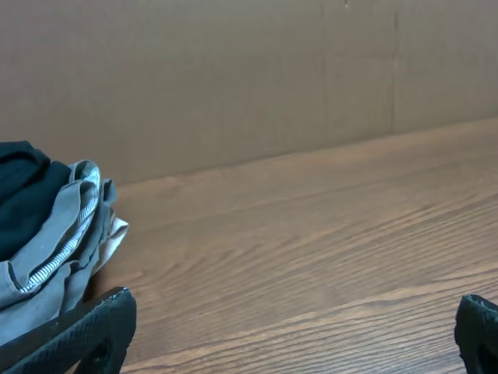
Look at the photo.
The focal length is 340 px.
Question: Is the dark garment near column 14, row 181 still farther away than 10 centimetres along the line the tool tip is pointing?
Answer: Yes.

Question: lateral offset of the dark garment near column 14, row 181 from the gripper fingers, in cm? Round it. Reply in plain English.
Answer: Looks like 29 centimetres to the left.

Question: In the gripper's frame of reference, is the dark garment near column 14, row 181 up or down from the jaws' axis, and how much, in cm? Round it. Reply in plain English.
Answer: It's 7 centimetres down.

